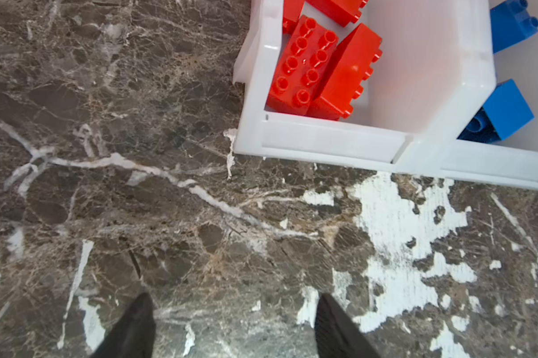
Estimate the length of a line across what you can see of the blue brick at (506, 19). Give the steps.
Actual size: about 3.1 cm
Opposite edges: (499, 4), (518, 42)
Size in the image = sqrt((518 - 499)^2 + (42 - 4)^2) = 42 px
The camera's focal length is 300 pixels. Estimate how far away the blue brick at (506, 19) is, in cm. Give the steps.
Depth = focal length * actual size / size in the image = 300 * 3.1 / 42 = 22.1 cm
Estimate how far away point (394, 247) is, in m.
0.220
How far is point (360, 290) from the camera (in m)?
0.209
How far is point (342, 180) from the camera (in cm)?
22.1
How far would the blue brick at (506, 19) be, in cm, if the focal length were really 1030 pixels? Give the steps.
Depth = focal length * actual size / size in the image = 1030 * 3.1 / 42 = 76.0 cm
